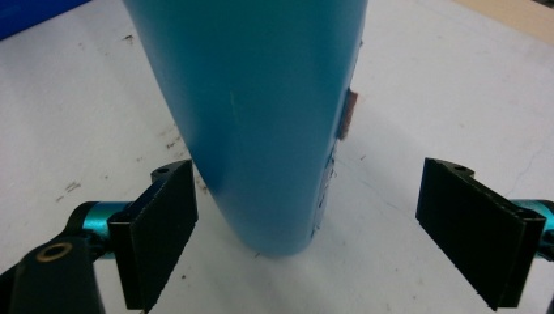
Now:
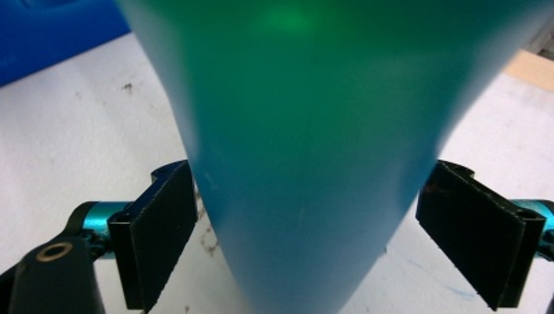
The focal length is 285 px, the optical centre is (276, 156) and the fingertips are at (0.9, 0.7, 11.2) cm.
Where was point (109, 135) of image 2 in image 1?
[112, 84]
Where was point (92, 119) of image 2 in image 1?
[95, 69]
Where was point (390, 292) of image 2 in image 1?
[367, 229]
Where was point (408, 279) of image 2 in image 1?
[385, 219]
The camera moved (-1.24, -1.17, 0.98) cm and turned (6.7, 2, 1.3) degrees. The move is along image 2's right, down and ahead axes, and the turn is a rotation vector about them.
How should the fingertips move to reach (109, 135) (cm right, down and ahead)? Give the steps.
In image 1: (112, 84)
Lens distortion: small
With the camera's turn undone = (112, 84) rotated by (-6.7, -2, -1.3) degrees = (101, 121)
Shift in y = 121 - 135 = -14 px
Pixels from centre = 121 - 156 = -35 px
Depth = (focal length * move down - pixels from centre * move ahead) / shift = (285 * (-1.17) - (-35) * 0.98) / (-14) = (-333.45 - (-34.3)) / (-14) = -299.15 / (-14) = 21.4 cm
Right of the camera ≈ -12.7 cm
Down from the camera ≈ -1.6 cm
Offset = (right, down, depth) - fingertips = (-12.7, -1.6, 21.4) - (0.9, 0.7, 11.2) = (-13.6, -2.3, 10.2) cm
Would closing now pinch that exact spot? no
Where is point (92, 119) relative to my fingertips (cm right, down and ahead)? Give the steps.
In image 1: (95, 69)
Lens distortion: small
With the camera's turn undone = (95, 69) rotated by (-6.7, -2, -1.3) degrees = (84, 107)
Shift in y = 107 - 119 = -12 px
Pixels from centre = 107 - 156 = -49 px
Depth = (focal length * move down - pixels from centre * move ahead) / shift = (285 * (-1.17) - (-49) * 0.98) / (-12) = (-333.45 - (-48.02)) / (-12) = -285.43 / (-12) = 23.8 cm
Right of the camera ≈ -15.6 cm
Down from the camera ≈ -3.1 cm
Offset = (right, down, depth) - fingertips = (-15.6, -3.1, 23.8) - (0.9, 0.7, 11.2) = (-16.5, -3.8, 12.6) cm
Would closing now pinch that exact spot? no
